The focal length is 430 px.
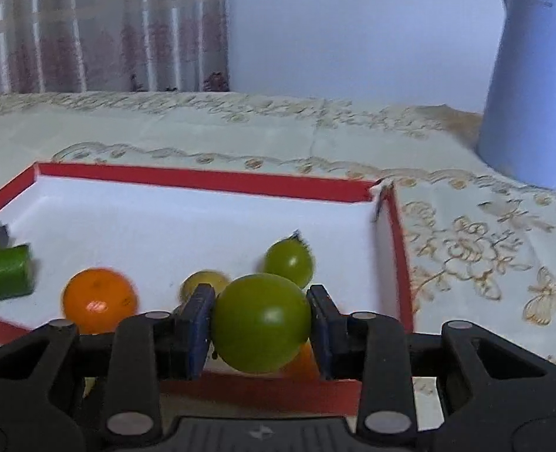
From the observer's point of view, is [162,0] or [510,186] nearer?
[510,186]

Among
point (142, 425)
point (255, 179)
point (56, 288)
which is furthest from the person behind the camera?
point (255, 179)

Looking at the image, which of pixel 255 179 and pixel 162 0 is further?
pixel 162 0

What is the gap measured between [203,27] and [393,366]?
1.38m

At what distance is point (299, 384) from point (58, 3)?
1047 millimetres

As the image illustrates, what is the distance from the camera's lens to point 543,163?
414 millimetres

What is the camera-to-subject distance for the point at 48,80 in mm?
953

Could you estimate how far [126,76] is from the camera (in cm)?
108.7

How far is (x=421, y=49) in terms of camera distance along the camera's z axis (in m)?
1.01

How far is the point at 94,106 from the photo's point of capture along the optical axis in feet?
2.00

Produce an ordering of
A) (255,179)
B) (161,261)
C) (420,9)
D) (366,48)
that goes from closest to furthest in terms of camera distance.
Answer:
(161,261), (255,179), (420,9), (366,48)

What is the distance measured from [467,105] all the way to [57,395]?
1135mm

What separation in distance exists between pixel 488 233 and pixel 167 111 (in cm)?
44.5

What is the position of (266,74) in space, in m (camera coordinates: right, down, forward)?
(-0.032, -0.461, 1.290)

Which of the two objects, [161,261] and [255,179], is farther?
[255,179]

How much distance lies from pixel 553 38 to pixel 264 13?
3.284ft

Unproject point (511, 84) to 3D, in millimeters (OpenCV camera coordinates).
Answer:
(259, -150, 416)

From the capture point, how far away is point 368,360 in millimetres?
79

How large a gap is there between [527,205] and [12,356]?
0.43 metres

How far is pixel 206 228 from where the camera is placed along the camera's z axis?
0.34m

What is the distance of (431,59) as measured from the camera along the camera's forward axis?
3.309 feet

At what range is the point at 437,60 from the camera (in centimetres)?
100.3

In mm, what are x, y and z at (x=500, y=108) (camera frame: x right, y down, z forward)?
(252, -127, 438)
